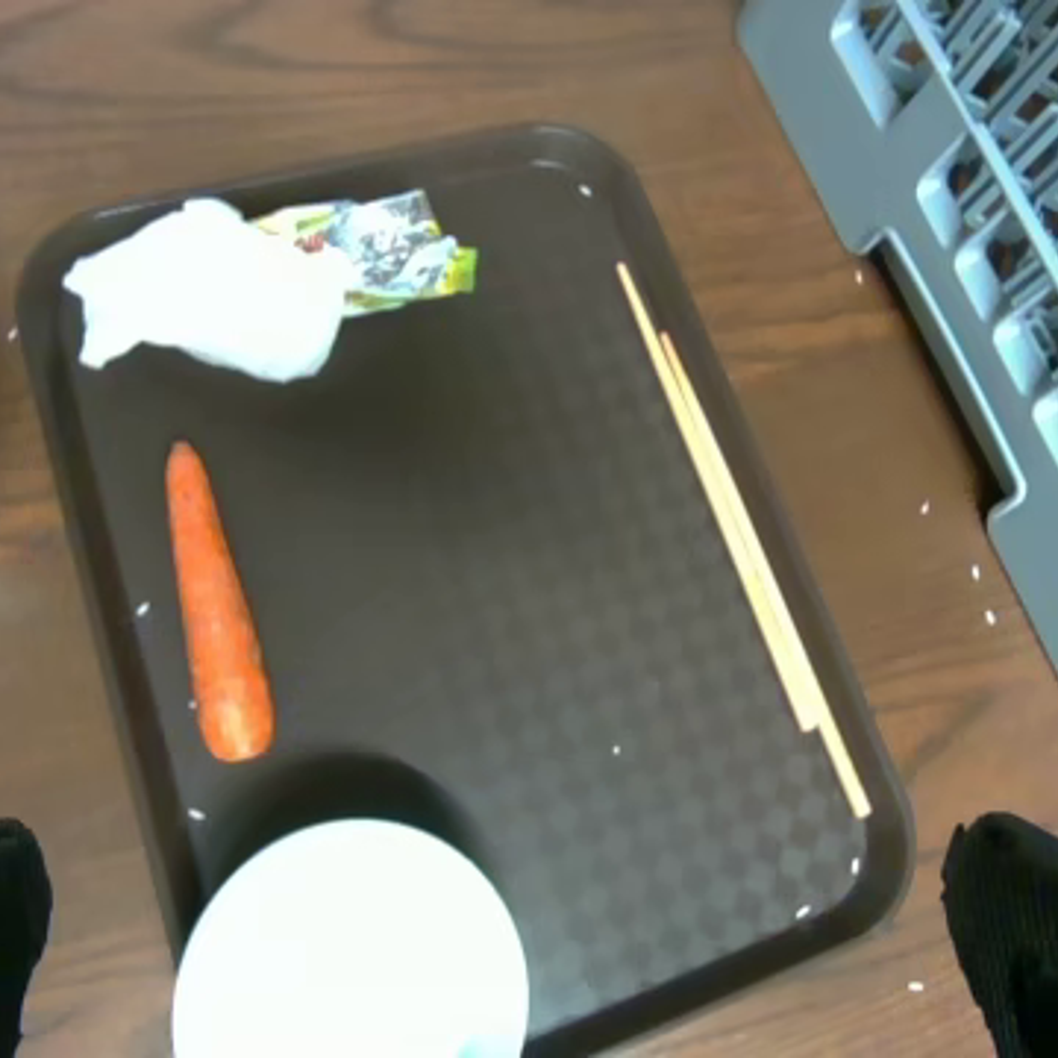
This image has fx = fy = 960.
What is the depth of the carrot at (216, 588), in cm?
40.3
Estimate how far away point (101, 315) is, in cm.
41.6
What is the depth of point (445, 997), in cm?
36.1
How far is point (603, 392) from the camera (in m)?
0.46
